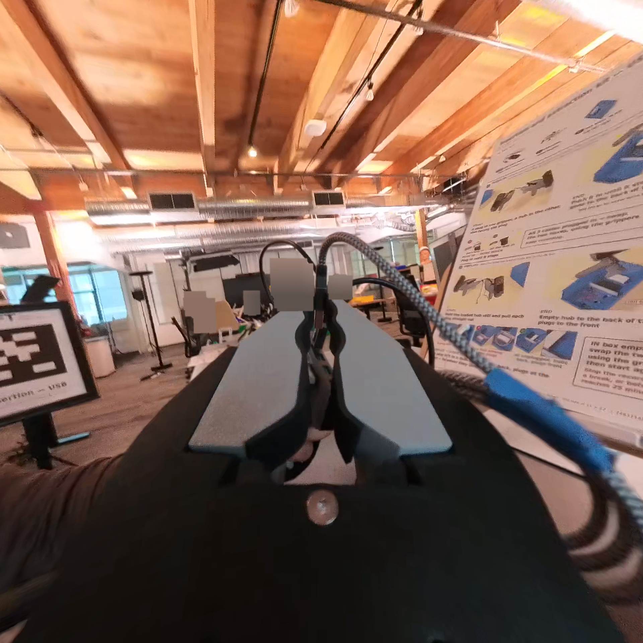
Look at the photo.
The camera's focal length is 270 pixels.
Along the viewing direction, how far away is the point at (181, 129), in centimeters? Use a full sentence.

The camera sees the point at (181, 129) at a depth of 361.6 cm.

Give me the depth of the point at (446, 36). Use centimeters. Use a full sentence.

The point at (446, 36) lies at roughly 284.4 cm from the camera.

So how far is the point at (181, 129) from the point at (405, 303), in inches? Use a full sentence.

A straight line from the point at (181, 129) to the point at (405, 303) would be 146.8 in long.

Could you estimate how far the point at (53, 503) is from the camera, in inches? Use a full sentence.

The distance from the camera to the point at (53, 503) is 12.3 in.

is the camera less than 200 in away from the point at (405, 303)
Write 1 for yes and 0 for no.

1

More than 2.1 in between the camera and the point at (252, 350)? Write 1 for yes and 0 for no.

1

